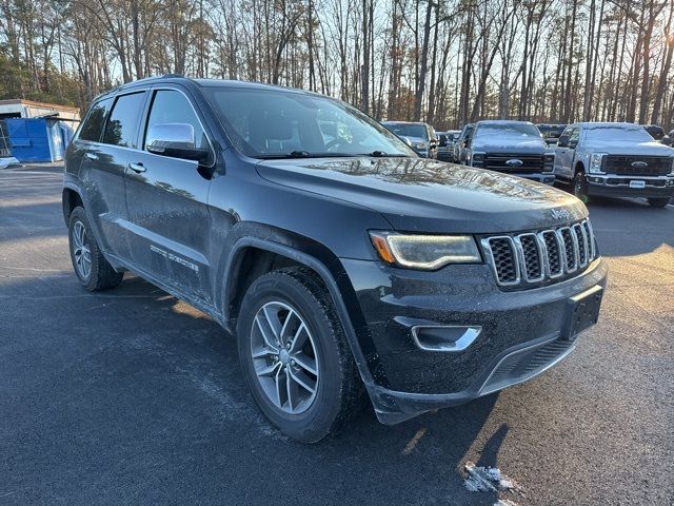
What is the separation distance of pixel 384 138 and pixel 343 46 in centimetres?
4064

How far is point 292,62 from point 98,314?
4244 centimetres

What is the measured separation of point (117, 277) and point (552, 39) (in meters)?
47.4

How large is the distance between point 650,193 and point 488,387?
1096 cm

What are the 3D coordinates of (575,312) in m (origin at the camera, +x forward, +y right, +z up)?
(2.33, 1.11, -0.28)

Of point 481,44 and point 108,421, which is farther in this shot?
point 481,44

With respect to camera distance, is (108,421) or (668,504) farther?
(108,421)

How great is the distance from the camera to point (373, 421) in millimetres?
2787

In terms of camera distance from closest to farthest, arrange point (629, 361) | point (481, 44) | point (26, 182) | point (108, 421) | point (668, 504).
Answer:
point (668, 504)
point (108, 421)
point (629, 361)
point (26, 182)
point (481, 44)

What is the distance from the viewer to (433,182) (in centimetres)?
266

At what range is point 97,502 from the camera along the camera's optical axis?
215cm

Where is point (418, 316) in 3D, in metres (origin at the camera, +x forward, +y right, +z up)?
(2.01, 0.33, -0.26)

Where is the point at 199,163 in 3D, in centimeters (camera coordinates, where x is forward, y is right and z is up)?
(297, -82, 53)

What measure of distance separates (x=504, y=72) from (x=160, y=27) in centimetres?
2847

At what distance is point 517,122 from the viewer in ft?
45.3

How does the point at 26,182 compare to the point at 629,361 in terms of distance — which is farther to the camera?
the point at 26,182

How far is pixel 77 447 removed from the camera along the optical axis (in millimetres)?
2525

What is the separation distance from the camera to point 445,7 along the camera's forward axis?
34031mm

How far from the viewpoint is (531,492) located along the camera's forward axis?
222 centimetres

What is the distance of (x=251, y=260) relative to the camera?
279 centimetres

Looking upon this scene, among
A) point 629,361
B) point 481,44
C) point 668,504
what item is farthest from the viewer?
point 481,44

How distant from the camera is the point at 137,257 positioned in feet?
12.6

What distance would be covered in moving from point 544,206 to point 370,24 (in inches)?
1387
